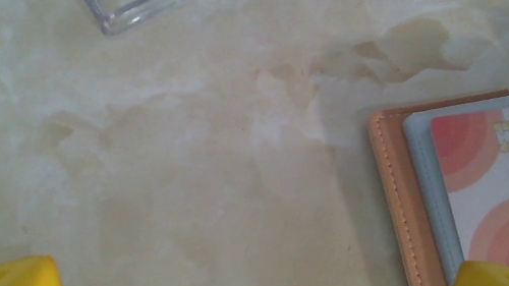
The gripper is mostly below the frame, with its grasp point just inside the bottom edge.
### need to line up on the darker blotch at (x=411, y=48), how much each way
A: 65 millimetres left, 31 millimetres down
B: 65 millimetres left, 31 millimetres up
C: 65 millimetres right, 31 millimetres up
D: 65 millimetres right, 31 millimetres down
C

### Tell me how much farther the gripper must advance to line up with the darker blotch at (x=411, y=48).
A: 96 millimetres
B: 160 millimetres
A

